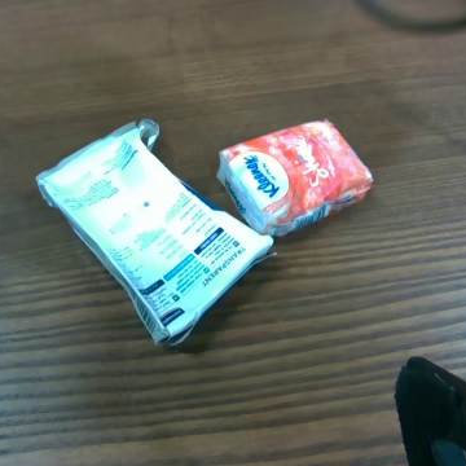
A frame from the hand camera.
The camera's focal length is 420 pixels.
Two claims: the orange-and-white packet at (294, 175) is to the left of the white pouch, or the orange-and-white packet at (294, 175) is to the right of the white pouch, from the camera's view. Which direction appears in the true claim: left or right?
Right.
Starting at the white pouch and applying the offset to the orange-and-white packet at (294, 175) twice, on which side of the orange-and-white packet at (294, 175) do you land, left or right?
Right.
